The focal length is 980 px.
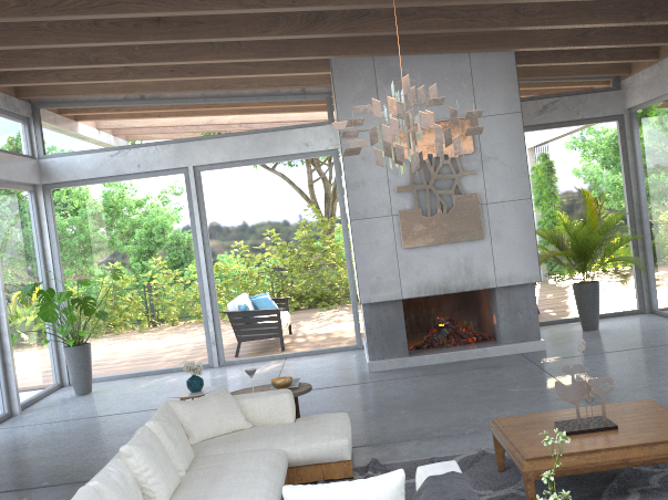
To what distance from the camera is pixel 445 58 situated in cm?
1087

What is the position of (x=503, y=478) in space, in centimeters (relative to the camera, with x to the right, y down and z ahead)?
(104, 141, 600)

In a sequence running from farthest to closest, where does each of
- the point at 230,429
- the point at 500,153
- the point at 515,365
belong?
the point at 500,153
the point at 515,365
the point at 230,429

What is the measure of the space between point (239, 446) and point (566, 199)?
7760 millimetres

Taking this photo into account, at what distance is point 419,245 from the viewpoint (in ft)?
35.7

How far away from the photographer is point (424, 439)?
7.35 m

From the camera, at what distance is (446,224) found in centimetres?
1088

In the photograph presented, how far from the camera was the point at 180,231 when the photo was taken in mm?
13091

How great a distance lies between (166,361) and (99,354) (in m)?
0.90

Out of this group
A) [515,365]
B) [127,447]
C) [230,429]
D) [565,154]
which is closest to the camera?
[127,447]

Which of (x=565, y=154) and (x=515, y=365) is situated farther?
(x=565, y=154)

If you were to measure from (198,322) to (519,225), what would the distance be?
182 inches

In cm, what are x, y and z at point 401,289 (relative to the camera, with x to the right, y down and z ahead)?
(76, 44, 1094)

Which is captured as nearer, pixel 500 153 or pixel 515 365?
pixel 515 365

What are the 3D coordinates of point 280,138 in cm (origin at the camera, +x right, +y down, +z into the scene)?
(-70, -146, 1299)

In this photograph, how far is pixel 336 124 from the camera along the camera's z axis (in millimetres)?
5397

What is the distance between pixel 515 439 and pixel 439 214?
18.2 ft

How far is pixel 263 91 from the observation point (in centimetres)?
1304

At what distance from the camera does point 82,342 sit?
12.1 meters

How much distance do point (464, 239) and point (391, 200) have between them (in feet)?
3.02

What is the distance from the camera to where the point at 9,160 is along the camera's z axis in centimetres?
1186

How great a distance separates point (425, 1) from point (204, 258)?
6.06m

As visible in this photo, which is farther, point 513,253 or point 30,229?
point 30,229
